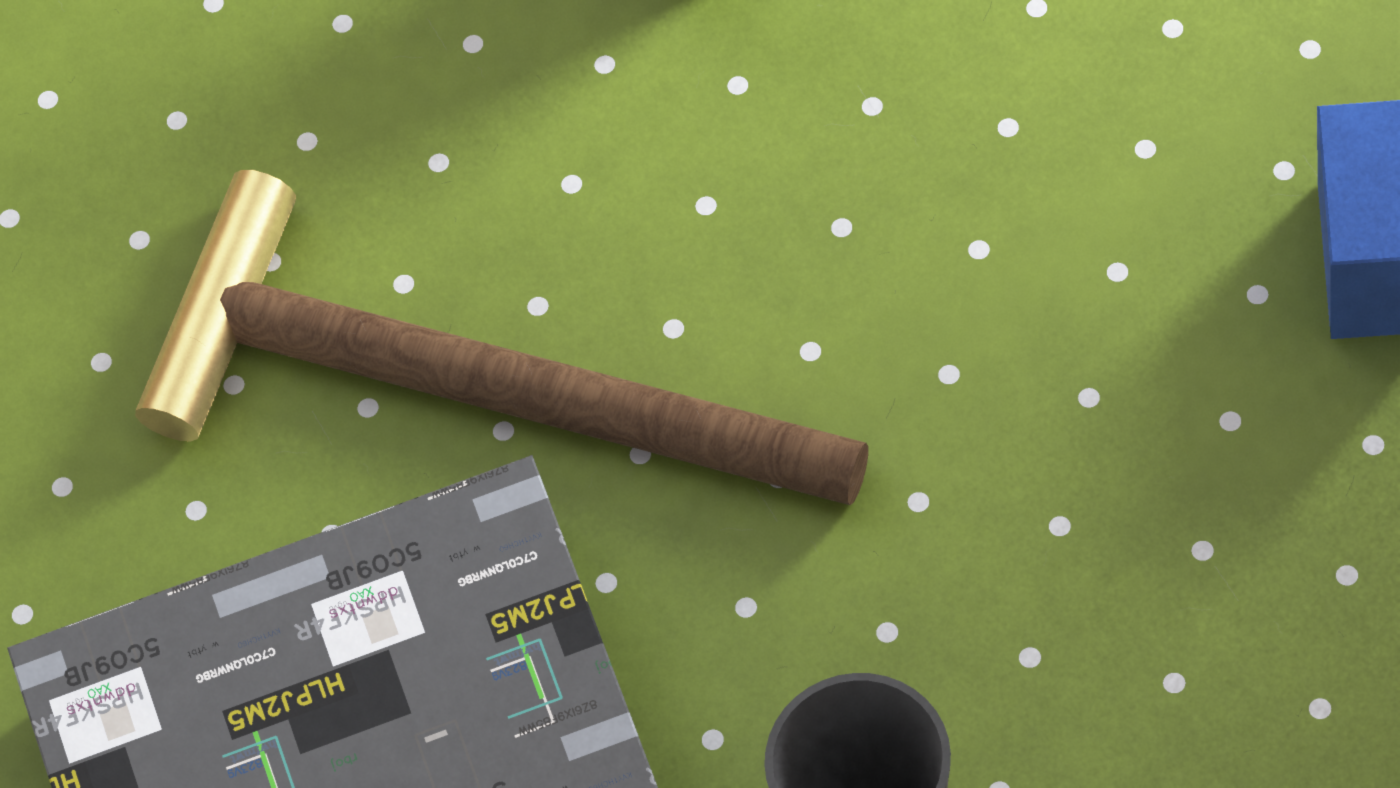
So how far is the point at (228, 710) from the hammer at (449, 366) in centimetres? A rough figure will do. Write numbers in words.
eighteen centimetres

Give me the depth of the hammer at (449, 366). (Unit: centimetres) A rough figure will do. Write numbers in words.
two hundred seven centimetres

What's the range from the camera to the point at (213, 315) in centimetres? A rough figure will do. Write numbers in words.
two hundred nine centimetres

